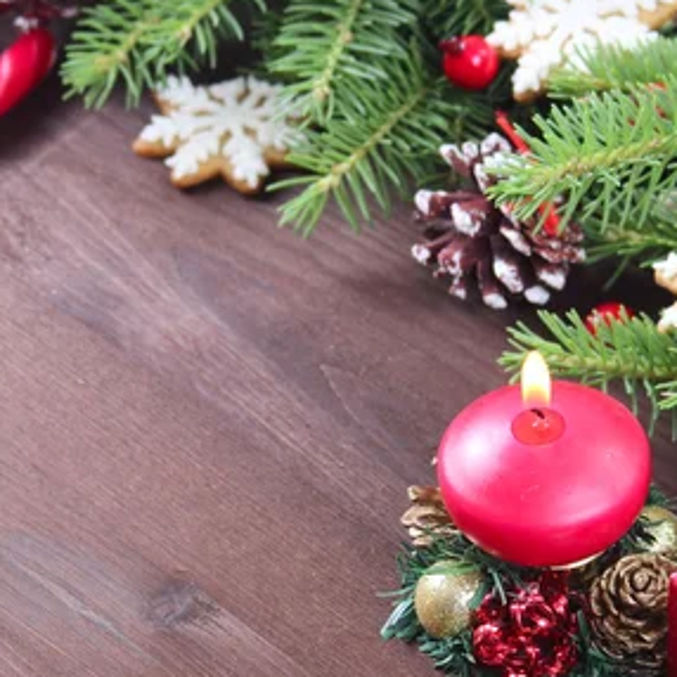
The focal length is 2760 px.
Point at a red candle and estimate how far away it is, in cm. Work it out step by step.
Pixel: (545, 469)
Edge pixels: (439, 469), (649, 472)
Size in the image = sqrt((649 - 439)^2 + (472 - 469)^2) = 210 px
Actual size ≈ 5.4 cm
Depth = focal length * actual size / size in the image = 2760 * 5.4 / 210 = 71.0 cm
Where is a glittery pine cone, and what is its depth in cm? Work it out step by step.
Pixel: (491, 235)
Edge pixels: (439, 150), (550, 297)
Size in the image = sqrt((550 - 439)^2 + (297 - 150)^2) = 184 px
Actual size ≈ 5.6 cm
Depth = focal length * actual size / size in the image = 2760 * 5.6 / 184 = 84.0 cm
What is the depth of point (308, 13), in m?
0.889
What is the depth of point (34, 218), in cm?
88.8
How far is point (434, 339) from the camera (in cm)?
84.3
